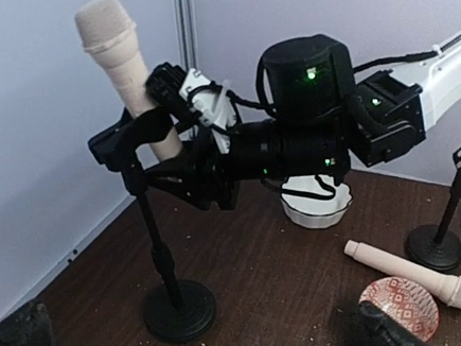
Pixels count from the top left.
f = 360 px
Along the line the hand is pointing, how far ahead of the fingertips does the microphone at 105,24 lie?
0.224 m
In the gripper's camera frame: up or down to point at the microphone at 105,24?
Up
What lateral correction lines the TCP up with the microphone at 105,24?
Left by 0.077 m
